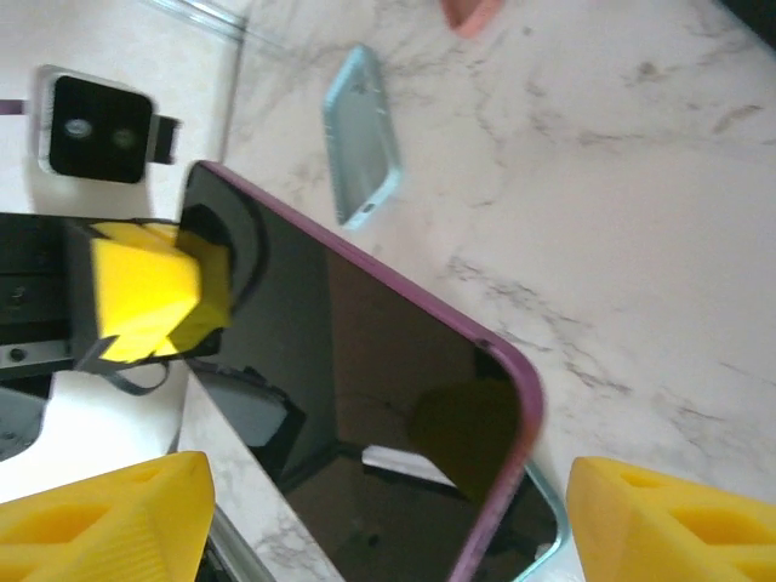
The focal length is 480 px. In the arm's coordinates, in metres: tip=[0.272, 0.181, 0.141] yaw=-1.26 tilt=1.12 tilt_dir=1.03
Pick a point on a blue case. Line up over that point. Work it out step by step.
Blue case: pixel (361, 133)
Going straight down, the gripper lands at: (421, 478)
Error right in the image ≈ -0.198 m
Error up in the image ≈ 0.251 m
Image right, in the arm's axes = (cos(yaw), sin(yaw)) = (cos(-1.26), sin(-1.26)) = (0.306, -0.952)
Image up, in the arm's axes = (-sin(yaw), cos(yaw)) = (0.952, 0.306)
Move = error right · image right + error up · image up = -0.198 · (0.306, -0.952) + 0.251 · (0.952, 0.306) = (0.178, 0.265) m
Goal = tip + move = (0.272, 0.181) + (0.178, 0.265) = (0.450, 0.446) m
Distance to move = √(0.178² + 0.265²) = 0.319 m
Already lined up (within 0.02 m)? 0.319 ≥ 0.02, so no
